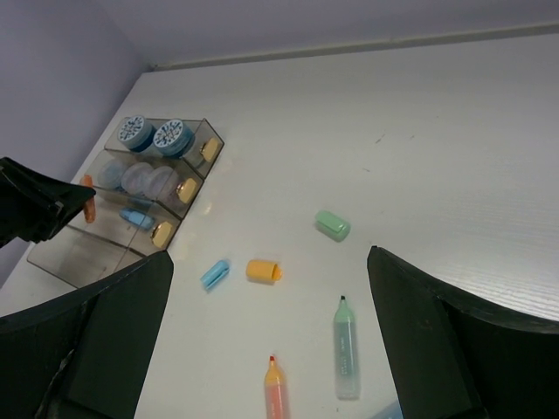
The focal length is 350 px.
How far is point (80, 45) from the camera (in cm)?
75.0
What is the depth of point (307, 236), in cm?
45.6
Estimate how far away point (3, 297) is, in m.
0.65
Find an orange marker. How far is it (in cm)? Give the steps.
Location: (274, 381)
Edges: (265, 389), (286, 386)
Size in the image = sqrt((286 - 265)^2 + (389 - 386)^2) = 21 px
Real size: about 2.3 cm
Distance from the camera = focal length * real size / size in the image = 350 * 2.3 / 21 = 38.3 cm
